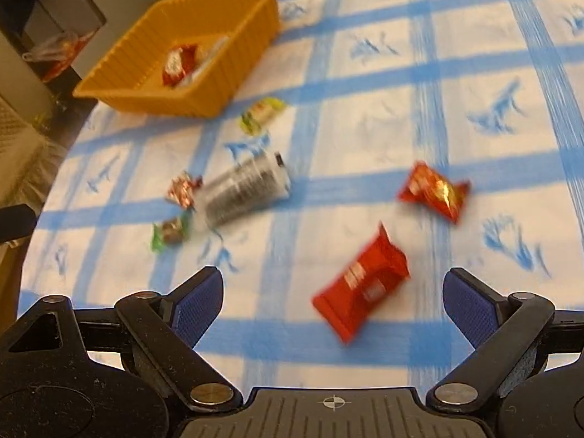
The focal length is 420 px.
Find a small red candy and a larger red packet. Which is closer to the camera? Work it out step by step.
Small red candy: at (425, 186), depth ≈ 27.1 cm
Larger red packet: at (379, 269), depth ≈ 23.4 cm
Comparison: 23.4 < 27.1
Answer: larger red packet
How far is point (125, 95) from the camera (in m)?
0.418
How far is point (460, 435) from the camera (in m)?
0.047
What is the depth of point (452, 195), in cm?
26.5
